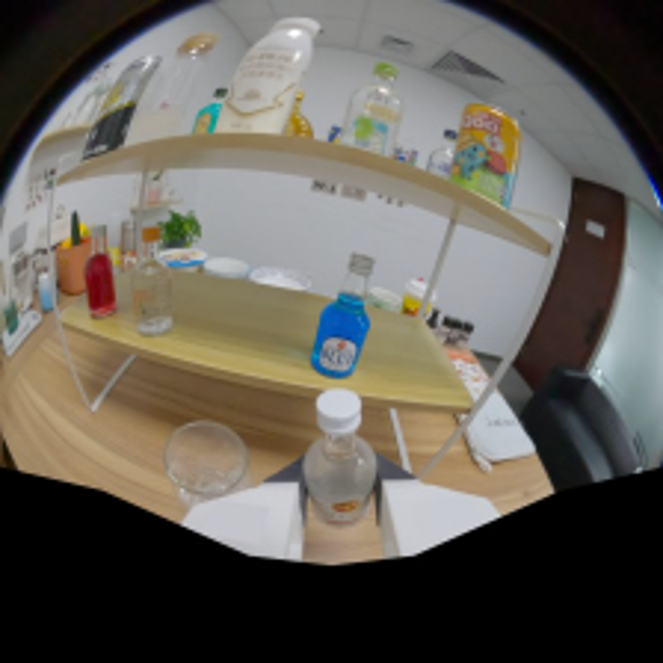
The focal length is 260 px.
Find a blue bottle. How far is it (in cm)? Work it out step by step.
Position in the image: (344, 327)
Edge pixels: (332, 377), (360, 256)
Apparent span = sqrt((360 - 332)^2 + (377 - 256)^2) = 124 px
Real span: about 9.8 cm
Distance = focal length * real span / apparent span = 260 * 9.8 / 124 = 20.5 cm
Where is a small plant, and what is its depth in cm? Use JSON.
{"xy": [182, 232], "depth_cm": 115.7}
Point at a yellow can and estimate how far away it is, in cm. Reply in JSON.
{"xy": [486, 155], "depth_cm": 12.5}
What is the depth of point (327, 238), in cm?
188.5
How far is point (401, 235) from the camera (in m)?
1.875
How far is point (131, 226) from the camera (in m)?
0.492
